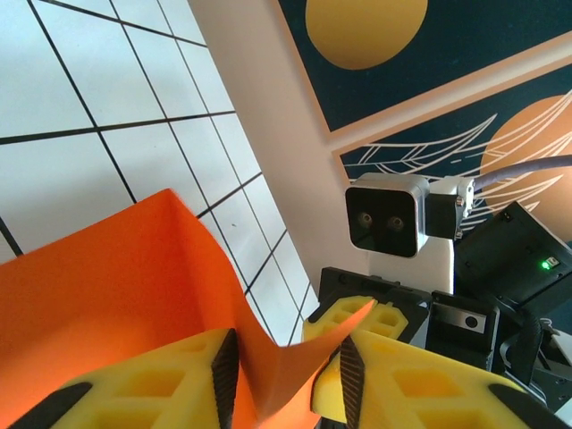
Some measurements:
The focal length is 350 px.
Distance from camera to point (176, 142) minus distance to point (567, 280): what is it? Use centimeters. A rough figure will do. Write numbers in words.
Thirteen centimetres.
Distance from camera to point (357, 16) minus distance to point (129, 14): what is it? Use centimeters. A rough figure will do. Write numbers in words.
Nineteen centimetres.
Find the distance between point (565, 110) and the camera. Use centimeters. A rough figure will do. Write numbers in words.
Fifty-two centimetres.
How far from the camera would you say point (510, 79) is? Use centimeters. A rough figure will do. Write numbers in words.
Fifty-two centimetres.
